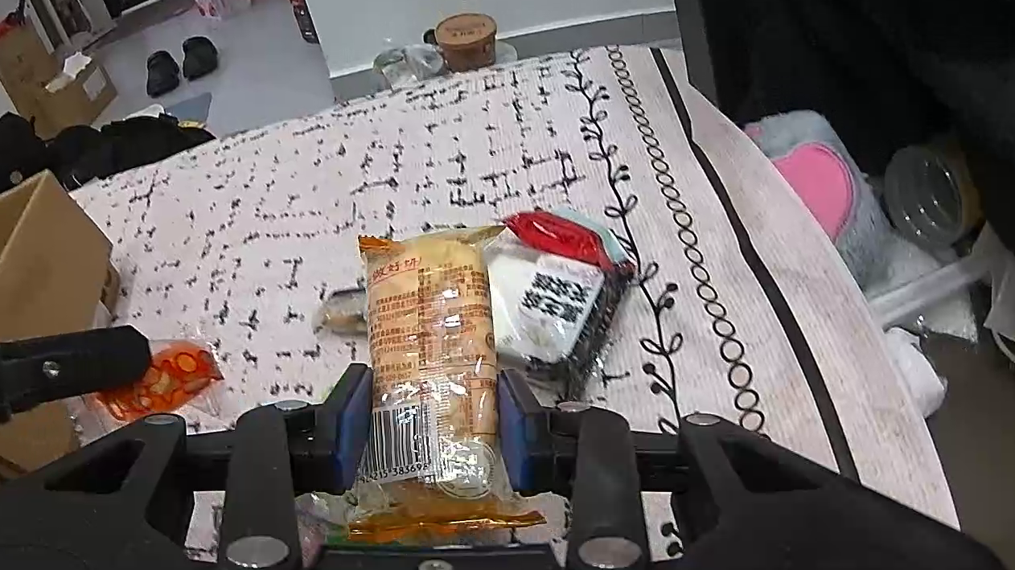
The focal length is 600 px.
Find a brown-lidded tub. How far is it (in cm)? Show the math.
Position in the image: (465, 39)
Edges: (437, 42), (495, 42)
Size in pixels = 495 - 437 = 58 px
Physical size: about 12.4 cm
Distance from the camera = focal length * physical size / size in pixels = 600 * 12.4 / 58 = 128.3 cm
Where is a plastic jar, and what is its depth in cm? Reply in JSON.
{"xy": [934, 188], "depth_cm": 25.3}
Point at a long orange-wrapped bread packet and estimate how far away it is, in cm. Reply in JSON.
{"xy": [431, 349], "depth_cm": 14.3}
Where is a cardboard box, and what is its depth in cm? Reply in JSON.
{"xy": [9, 260], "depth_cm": 27.2}
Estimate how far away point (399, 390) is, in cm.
13.7
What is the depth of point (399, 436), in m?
0.13
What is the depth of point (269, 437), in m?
0.08
